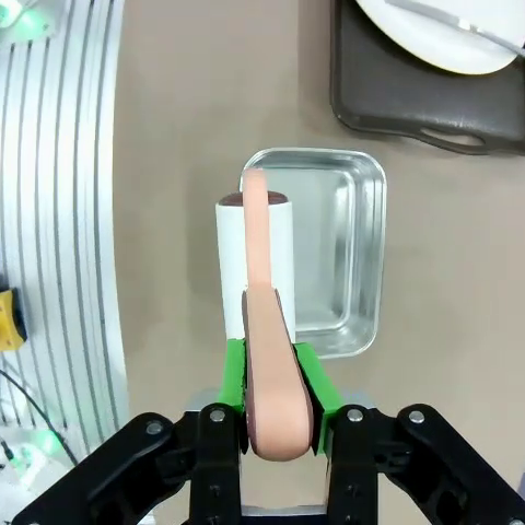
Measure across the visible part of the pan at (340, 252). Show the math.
Actual size ≈ 18.5 cm
Edge pixels: (308, 148), (368, 345)
Size in pixels = √((368 − 308)² + (345 − 148)²) = 206 px
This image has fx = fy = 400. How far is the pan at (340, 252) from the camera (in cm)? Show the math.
Depth = focal length × actual size / size in pixels = 400 × 18.5 / 206 = 35.9 cm
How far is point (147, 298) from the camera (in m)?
0.371
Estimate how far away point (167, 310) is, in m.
0.377
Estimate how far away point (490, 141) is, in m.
0.387
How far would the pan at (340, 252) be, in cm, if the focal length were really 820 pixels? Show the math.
Depth = focal length × actual size / size in pixels = 820 × 18.5 / 206 = 73.6 cm
